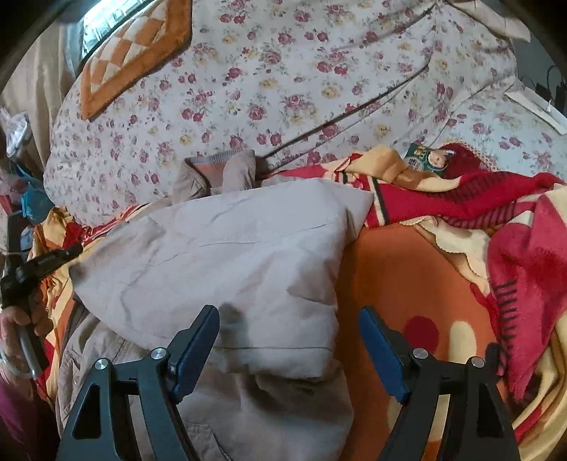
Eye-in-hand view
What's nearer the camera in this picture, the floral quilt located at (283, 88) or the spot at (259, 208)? The spot at (259, 208)
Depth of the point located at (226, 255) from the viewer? 17.0 centimeters
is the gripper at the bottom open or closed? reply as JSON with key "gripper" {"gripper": "open"}
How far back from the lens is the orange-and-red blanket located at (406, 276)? 15.9 centimeters
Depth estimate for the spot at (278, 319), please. 11.5 centimeters
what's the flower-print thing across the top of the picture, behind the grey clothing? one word quilt
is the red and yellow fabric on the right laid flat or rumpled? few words rumpled, not flat
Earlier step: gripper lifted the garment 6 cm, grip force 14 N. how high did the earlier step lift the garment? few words 6 cm
